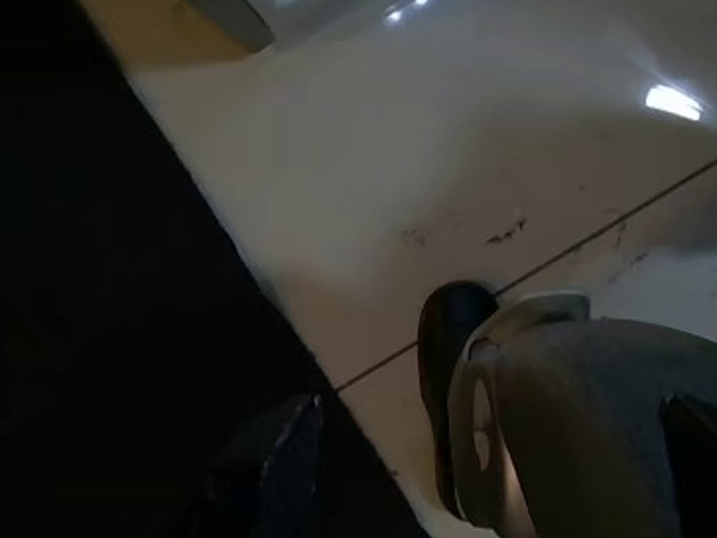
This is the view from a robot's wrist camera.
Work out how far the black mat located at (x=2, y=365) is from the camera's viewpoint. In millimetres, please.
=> 620 millimetres from the camera.
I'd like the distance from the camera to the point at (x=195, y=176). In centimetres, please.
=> Somewhere near 61 centimetres.
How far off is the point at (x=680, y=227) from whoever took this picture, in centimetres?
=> Around 60 centimetres.
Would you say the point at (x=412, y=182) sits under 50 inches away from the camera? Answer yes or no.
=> Yes.
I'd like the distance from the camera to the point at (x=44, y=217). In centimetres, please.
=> The camera is 61 centimetres from the point at (x=44, y=217).
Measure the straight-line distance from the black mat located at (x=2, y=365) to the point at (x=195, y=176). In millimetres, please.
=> Straight line: 205 millimetres.
